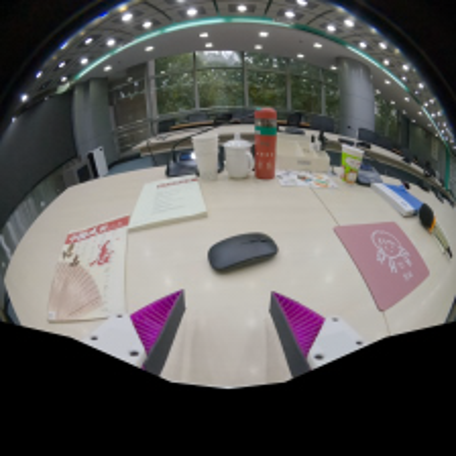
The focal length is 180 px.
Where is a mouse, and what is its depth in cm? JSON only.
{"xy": [247, 249], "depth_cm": 26.8}
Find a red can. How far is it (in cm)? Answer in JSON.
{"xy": [267, 117], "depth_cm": 42.0}
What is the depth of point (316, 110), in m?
4.20
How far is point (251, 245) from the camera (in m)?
0.28
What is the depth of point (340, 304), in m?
0.20
